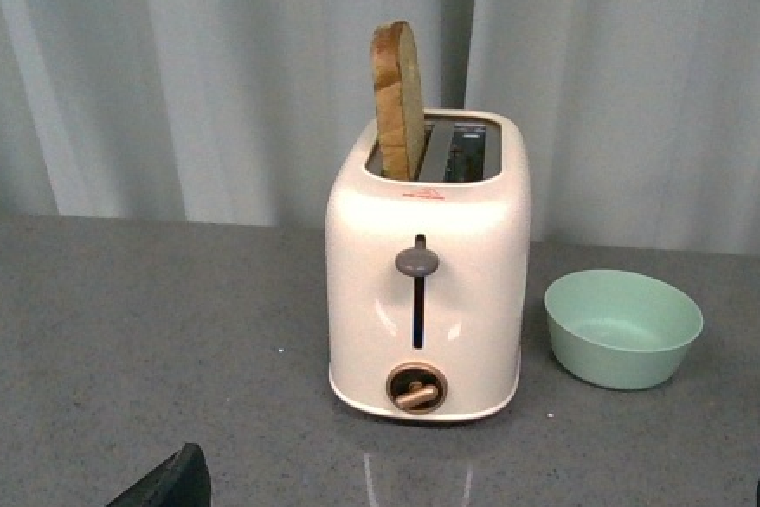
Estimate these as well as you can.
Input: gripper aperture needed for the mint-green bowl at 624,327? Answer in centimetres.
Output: 11.5 centimetres
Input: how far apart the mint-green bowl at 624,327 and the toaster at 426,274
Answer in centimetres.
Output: 26.4 centimetres
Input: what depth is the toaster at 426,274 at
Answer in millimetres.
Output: 381 millimetres
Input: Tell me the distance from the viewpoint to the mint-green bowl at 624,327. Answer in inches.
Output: 22.9 inches
